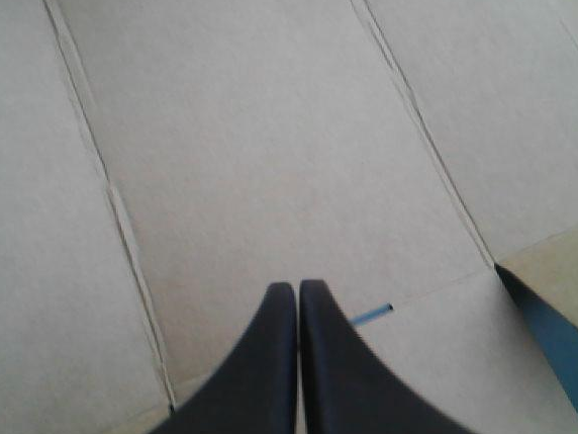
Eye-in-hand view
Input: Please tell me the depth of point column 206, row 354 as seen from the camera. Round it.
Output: ~25 cm
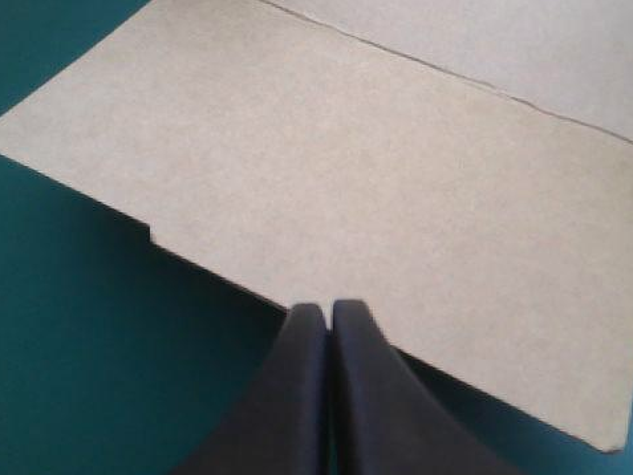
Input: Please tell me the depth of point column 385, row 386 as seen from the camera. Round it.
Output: ~9 cm
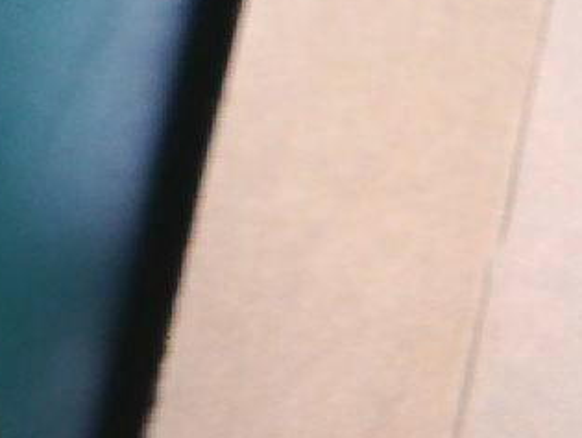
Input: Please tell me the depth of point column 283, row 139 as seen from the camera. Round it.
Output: ~20 cm
